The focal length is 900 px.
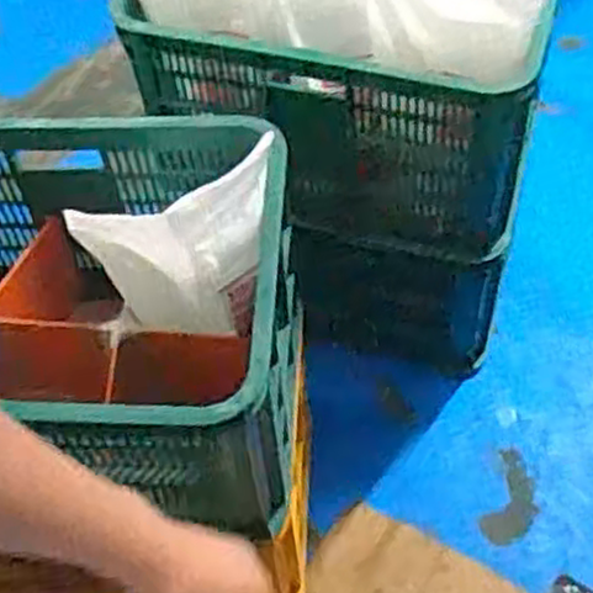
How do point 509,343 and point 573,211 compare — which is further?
point 573,211

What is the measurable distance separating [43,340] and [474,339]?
0.675m

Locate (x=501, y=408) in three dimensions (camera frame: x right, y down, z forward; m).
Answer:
(0.328, 0.179, 1.451)

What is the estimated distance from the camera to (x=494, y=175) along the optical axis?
1.117m

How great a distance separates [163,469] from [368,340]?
0.636 m

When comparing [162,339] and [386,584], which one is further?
[386,584]

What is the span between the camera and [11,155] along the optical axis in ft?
3.391

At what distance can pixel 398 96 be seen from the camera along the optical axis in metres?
1.047

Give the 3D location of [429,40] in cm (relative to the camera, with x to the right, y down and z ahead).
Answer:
(15.5, -29.9, 103.2)

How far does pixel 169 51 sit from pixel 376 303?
49.2 centimetres

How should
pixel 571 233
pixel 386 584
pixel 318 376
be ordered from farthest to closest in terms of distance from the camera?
pixel 571 233
pixel 318 376
pixel 386 584

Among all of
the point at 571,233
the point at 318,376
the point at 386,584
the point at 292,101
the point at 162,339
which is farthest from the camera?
the point at 571,233

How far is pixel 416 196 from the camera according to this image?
3.866 ft

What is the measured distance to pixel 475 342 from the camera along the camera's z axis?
4.556ft

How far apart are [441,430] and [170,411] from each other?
2.464ft

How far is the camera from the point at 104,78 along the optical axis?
211.5cm

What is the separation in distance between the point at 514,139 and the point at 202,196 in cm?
42.9

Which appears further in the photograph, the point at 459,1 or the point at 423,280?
the point at 423,280

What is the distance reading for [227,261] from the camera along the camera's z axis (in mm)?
867

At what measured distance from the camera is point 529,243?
1.727 metres

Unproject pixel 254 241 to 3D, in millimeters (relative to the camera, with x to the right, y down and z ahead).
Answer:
(-41, -55, 894)

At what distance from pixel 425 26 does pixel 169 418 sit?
1.793 feet

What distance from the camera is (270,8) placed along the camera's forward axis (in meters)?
1.087
